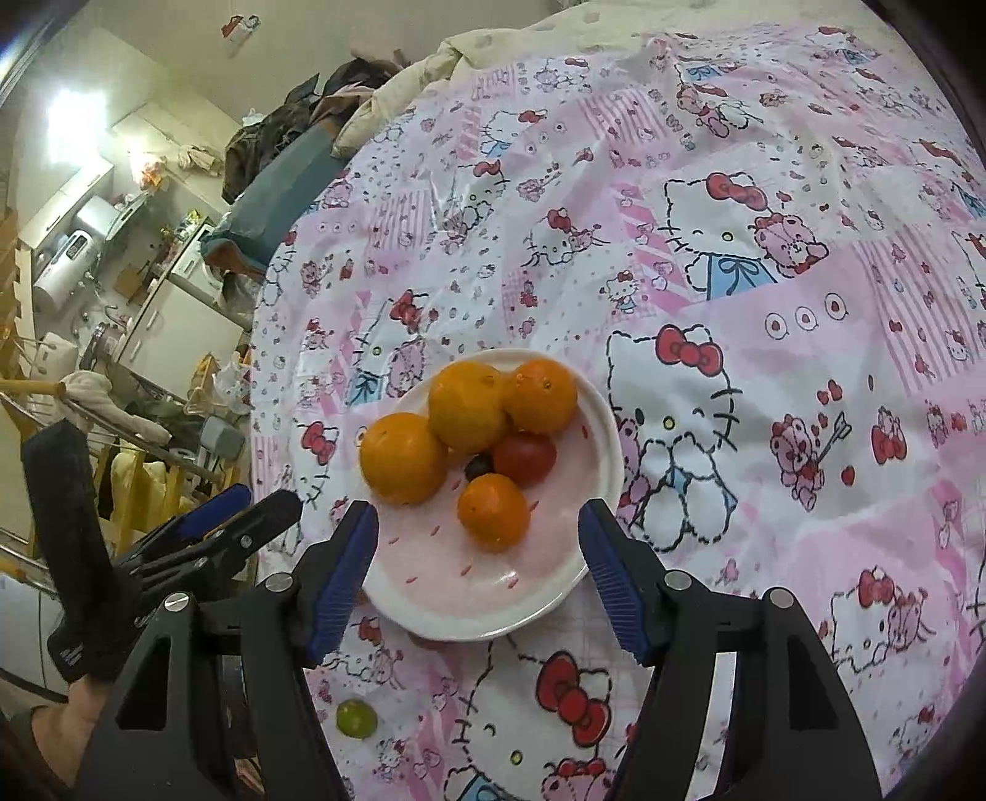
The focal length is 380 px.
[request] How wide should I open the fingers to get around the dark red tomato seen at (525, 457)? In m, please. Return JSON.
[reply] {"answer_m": 0.039}
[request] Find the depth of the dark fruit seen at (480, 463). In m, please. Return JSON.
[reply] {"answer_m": 0.240}
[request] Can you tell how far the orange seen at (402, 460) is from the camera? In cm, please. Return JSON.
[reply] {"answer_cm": 24.1}
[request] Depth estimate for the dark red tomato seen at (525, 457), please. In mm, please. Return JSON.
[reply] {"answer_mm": 223}
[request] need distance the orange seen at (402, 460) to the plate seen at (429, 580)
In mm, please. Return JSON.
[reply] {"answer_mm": 82}
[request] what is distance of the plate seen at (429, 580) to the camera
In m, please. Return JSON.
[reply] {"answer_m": 0.231}
